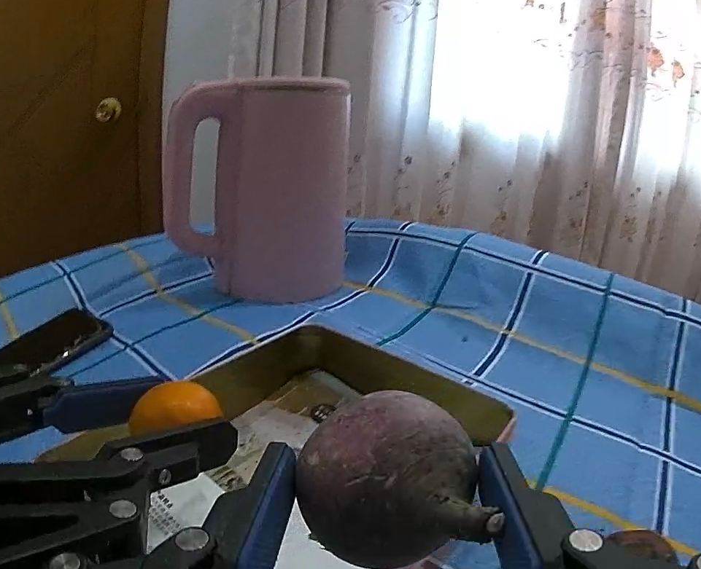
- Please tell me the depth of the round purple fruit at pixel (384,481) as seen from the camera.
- 9.4 cm
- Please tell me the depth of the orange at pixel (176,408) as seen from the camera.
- 15.1 cm
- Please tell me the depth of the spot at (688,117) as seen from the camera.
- 142.1 cm
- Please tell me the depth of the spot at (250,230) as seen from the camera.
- 40.8 cm
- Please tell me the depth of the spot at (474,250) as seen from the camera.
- 43.9 cm
